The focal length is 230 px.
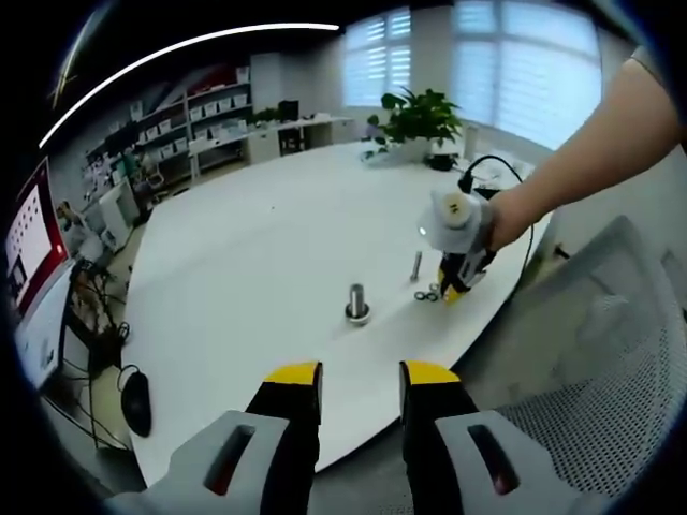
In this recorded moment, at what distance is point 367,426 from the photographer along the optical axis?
8.34 inches

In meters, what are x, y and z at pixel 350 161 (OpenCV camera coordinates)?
(-0.030, -0.454, 0.966)

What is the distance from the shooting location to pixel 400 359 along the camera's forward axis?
0.279m

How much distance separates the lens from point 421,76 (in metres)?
2.094

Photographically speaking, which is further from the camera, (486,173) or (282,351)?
(486,173)

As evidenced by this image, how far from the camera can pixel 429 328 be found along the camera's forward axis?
315mm

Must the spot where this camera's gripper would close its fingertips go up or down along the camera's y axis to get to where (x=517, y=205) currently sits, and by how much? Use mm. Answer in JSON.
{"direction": "up", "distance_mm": 115}

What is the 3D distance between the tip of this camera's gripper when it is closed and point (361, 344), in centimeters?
18.7

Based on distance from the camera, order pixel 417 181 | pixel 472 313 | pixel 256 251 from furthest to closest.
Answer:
1. pixel 417 181
2. pixel 256 251
3. pixel 472 313

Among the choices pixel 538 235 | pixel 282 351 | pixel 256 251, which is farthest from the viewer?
pixel 538 235

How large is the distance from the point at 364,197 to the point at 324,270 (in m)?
0.323

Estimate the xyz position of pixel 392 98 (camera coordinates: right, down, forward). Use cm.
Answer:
(15.4, -71.0, 79.7)

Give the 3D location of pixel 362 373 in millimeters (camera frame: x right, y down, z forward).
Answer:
(7, 144, 266)

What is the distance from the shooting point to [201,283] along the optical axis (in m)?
0.384

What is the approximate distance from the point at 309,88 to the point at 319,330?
17.975 feet

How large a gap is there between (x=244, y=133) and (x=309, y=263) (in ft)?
10.162

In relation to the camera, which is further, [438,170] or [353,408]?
[438,170]

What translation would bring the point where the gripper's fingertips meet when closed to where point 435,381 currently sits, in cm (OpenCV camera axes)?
(3.6, 0.2, -4.0)

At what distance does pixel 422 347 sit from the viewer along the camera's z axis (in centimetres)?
29.2

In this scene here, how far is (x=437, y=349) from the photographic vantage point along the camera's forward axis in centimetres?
28.8

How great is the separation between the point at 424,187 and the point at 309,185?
39.4cm

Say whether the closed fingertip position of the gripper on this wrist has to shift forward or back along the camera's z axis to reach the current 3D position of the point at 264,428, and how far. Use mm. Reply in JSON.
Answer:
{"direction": "back", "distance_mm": 71}

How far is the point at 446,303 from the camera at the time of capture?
0.350 m

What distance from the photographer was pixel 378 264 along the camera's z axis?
16.74 inches

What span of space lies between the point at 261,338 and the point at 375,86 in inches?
146.25

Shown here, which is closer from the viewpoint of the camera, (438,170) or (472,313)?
(472,313)

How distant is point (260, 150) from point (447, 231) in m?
3.017
